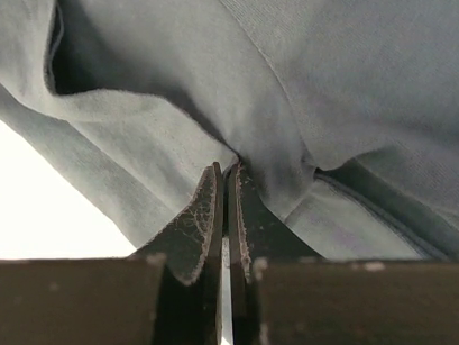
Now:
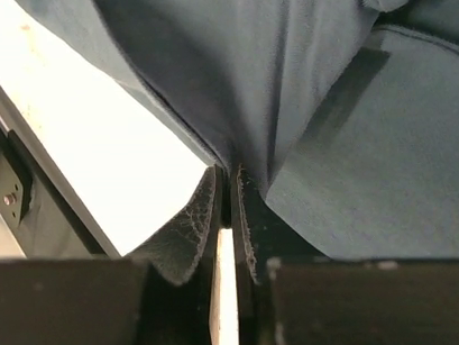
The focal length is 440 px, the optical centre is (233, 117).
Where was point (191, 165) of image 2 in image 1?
hidden
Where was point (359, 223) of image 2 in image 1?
hidden
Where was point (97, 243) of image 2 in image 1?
hidden
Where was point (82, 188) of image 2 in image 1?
hidden
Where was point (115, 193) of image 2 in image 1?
hidden
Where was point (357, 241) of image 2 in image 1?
out of view
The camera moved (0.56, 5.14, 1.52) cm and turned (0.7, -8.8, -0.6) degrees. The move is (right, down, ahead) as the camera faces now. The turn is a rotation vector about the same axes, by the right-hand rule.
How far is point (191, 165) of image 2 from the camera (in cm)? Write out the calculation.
In image 1: hidden, so can't triangulate
Depth by eye ≈ 21.8 cm
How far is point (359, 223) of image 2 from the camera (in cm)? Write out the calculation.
In image 1: hidden, so can't triangulate
Depth by eye ≈ 15.9 cm
